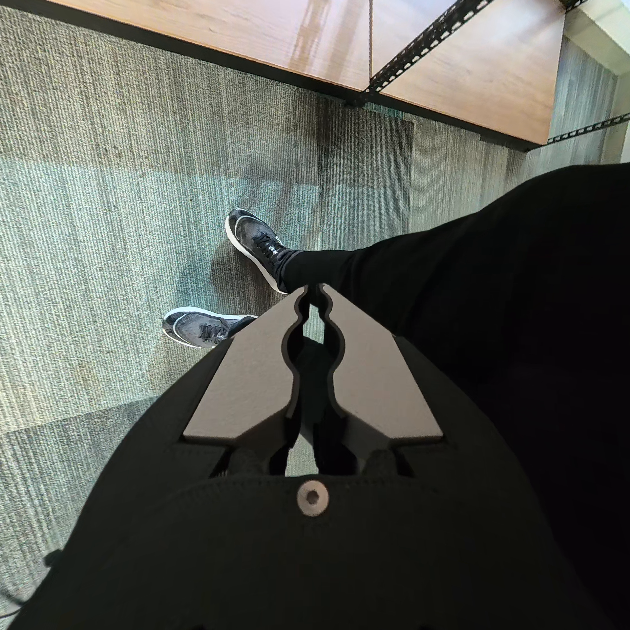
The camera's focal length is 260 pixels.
Q: Say the depth of the grey carpet at pixel (101, 204).
A: 67.2 centimetres.
Q: Say the depth of the black metal strut at pixel (420, 48).
A: 69.3 centimetres.
Q: Say the depth of the point at (548, 622).
A: 3.6 centimetres.
Q: Say the depth of the point at (576, 370).
A: 13.4 centimetres.
Q: Say the depth of the point at (65, 347).
A: 69.2 centimetres.
Q: Say the depth of the point at (423, 216).
A: 121.3 centimetres.
Q: Could you estimate how much farther the point at (124, 242) is from the camera than the point at (522, 287)?
A: The point at (124, 242) sits 54.1 centimetres further back.
Q: Guess how far the point at (262, 141) is from the lens.
A: It's roughly 82.5 centimetres from the lens.
